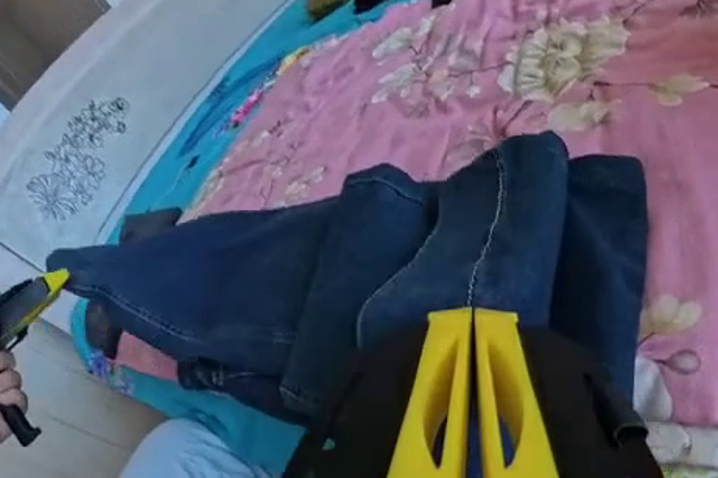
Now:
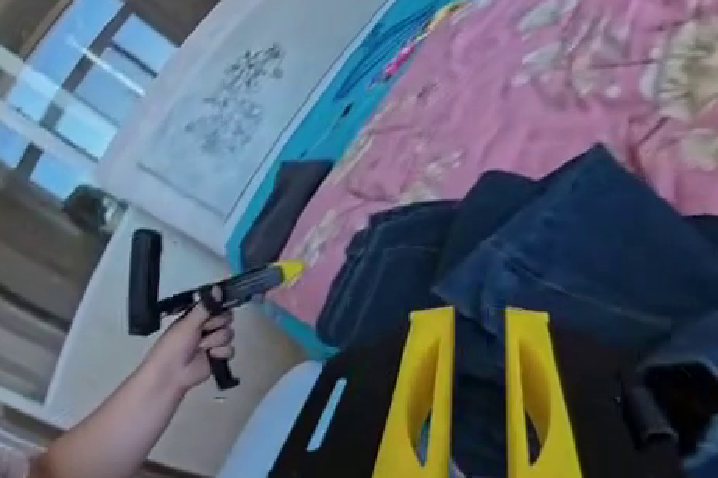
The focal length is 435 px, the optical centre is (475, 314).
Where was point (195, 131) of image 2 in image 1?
[35, 190]
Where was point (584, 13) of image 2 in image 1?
[438, 35]
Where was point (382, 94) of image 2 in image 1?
[231, 139]
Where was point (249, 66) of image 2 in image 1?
[93, 118]
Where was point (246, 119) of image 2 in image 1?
[88, 176]
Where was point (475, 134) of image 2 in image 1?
[336, 151]
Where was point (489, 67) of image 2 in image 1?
[346, 93]
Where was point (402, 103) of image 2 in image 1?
[254, 141]
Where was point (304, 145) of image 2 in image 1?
[149, 199]
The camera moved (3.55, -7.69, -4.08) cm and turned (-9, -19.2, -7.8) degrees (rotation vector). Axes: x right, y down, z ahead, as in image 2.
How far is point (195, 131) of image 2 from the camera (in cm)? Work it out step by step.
Same point in image 1: (35, 190)
Lens distortion: too large to triangulate
Estimated depth ≈ 116.6 cm
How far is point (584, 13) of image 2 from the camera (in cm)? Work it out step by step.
Same point in image 1: (438, 35)
Lens distortion: too large to triangulate
Estimated depth ≈ 58.6 cm
